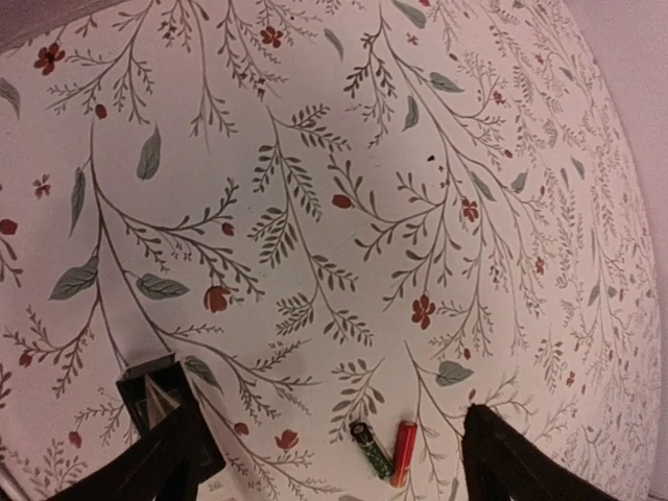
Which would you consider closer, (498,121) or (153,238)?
(153,238)

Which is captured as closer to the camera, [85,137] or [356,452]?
[85,137]

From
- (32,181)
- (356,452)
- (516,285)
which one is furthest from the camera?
(516,285)

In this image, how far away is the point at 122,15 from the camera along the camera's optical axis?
14.0 centimetres

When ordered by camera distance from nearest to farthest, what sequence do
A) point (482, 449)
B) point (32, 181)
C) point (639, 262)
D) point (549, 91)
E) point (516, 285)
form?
point (482, 449) → point (32, 181) → point (516, 285) → point (549, 91) → point (639, 262)

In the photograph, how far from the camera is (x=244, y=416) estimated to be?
156mm

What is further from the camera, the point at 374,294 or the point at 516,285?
the point at 516,285

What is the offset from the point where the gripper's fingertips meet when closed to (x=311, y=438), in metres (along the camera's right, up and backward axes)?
(-0.011, -0.049, -0.075)

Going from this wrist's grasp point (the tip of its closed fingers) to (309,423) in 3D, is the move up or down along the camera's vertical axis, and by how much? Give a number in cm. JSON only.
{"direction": "down", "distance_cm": 4.0}

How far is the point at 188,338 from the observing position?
149 mm

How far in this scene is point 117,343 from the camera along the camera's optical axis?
0.444 ft

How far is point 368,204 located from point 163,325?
0.395 ft

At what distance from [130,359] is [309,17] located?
0.209 meters

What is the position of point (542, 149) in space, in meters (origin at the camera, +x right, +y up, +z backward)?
(0.184, 0.084, -0.267)

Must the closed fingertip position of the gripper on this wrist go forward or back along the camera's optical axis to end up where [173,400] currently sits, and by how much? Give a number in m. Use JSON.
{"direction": "forward", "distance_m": 0.028}

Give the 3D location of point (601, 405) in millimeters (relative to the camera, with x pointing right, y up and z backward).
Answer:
(315, -186, -304)

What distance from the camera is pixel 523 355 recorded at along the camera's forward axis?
0.239 metres

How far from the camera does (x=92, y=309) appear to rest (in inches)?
5.20

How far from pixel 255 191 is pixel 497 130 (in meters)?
0.189

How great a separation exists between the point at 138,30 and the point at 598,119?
1.544ft

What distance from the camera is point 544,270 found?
0.254 m

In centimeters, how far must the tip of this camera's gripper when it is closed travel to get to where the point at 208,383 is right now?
8.2

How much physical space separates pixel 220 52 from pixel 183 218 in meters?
0.090

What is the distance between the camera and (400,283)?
19.5 cm

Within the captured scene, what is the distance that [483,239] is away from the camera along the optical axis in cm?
22.5

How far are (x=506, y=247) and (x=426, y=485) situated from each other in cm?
17.5

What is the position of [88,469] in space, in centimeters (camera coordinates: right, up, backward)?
(-11.8, -10.8, -12.1)
